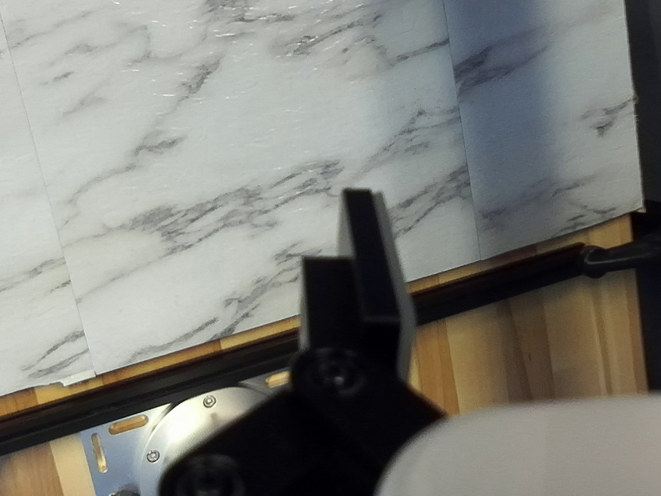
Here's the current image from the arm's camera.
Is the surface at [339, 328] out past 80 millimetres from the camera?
Yes

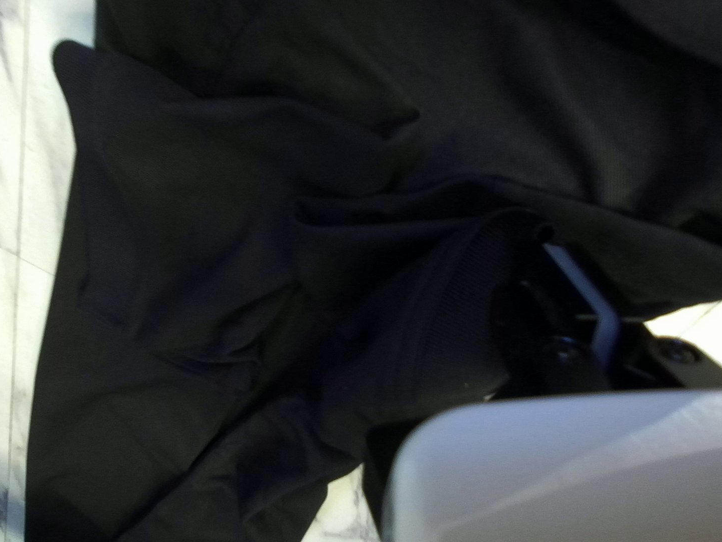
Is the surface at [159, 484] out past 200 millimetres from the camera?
Yes

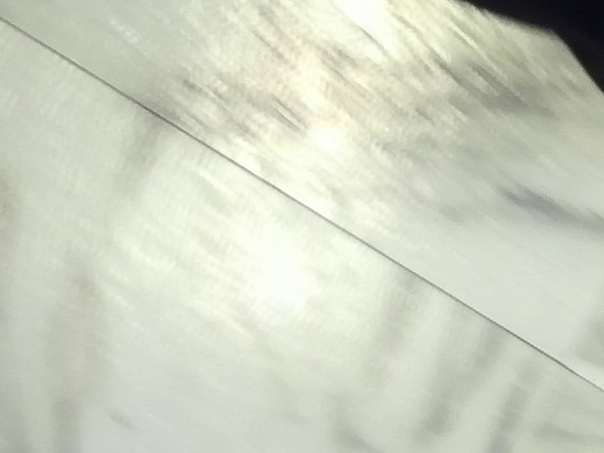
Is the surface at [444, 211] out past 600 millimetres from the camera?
No

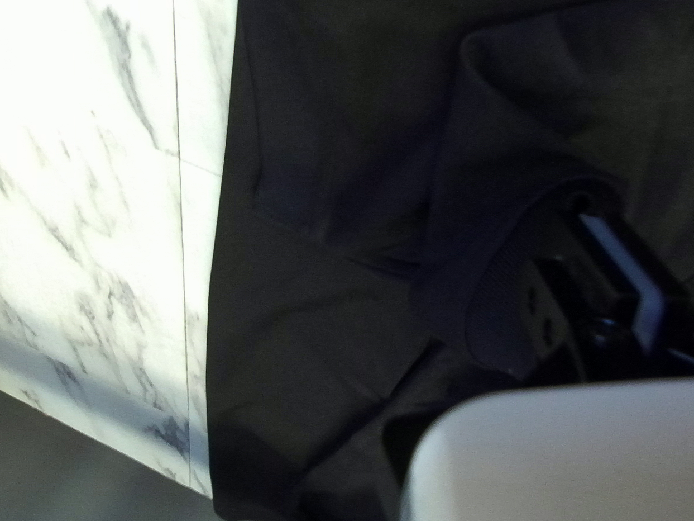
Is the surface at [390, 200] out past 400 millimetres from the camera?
No

